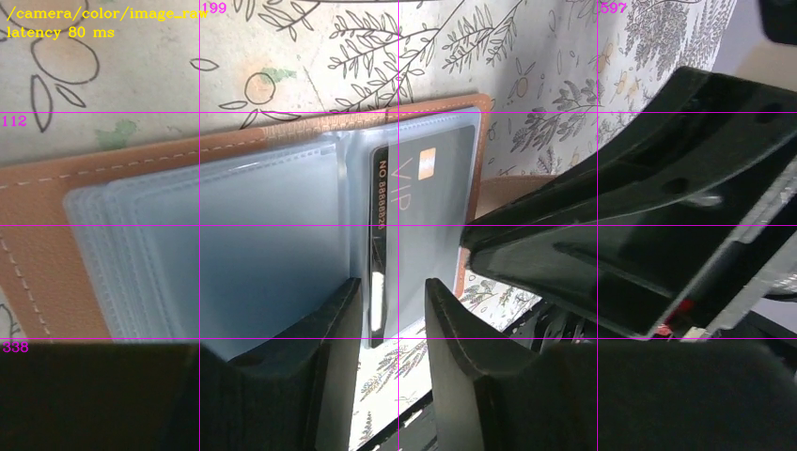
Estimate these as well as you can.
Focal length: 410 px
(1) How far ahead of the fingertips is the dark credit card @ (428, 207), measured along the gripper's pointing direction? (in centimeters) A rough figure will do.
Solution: To be level with the dark credit card @ (428, 207), the gripper must still advance 3 centimeters.
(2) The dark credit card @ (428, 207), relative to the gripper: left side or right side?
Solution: In this image, the dark credit card @ (428, 207) sits on the gripper's right.
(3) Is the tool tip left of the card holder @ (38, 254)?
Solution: No.
